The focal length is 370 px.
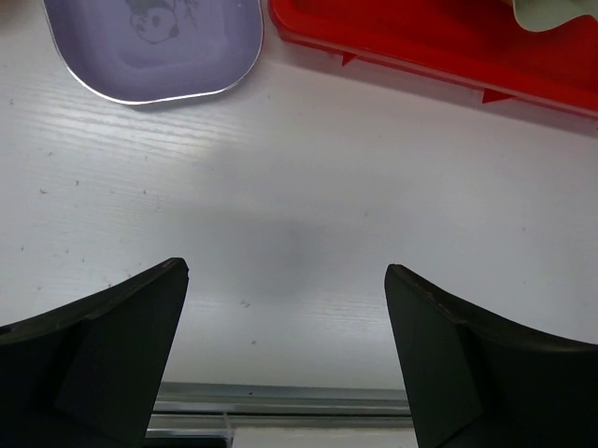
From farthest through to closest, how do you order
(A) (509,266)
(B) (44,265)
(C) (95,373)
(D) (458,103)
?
(A) (509,266) → (D) (458,103) → (B) (44,265) → (C) (95,373)

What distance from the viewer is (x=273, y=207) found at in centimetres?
32.9

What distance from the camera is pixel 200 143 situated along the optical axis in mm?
305

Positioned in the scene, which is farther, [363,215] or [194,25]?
[363,215]

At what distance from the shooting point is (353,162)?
0.338 meters

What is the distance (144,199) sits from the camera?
30.4 centimetres

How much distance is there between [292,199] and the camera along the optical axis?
331 mm

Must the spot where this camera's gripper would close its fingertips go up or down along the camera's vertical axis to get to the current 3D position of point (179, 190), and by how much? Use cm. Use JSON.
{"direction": "up", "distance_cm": 4.7}

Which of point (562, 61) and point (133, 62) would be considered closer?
point (133, 62)

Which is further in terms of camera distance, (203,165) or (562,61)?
(562,61)

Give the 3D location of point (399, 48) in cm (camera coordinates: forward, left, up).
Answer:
(25.1, -6.9, 12.4)

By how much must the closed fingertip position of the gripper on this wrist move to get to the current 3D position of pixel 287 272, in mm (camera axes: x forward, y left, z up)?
(194, 5, -25)

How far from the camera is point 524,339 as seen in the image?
72 millimetres

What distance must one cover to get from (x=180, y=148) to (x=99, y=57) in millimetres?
88

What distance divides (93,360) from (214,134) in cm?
24.8

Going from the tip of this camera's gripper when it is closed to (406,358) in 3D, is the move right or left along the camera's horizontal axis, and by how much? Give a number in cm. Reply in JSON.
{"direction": "right", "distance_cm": 4.1}

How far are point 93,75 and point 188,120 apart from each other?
0.073 m

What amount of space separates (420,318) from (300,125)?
24.6cm

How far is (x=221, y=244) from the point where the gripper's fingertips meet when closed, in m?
0.186

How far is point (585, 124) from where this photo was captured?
15.22 inches

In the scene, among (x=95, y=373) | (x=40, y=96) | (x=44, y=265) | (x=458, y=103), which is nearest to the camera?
(x=95, y=373)

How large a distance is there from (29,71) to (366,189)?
286 mm

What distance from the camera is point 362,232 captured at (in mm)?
352

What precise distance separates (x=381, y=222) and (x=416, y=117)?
0.104 meters

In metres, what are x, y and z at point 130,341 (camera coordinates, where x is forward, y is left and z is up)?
(0.103, 0.048, -0.032)

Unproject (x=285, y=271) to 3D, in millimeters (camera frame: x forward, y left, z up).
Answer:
(342, 13, -41)

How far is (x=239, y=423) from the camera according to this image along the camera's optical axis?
0.362 m
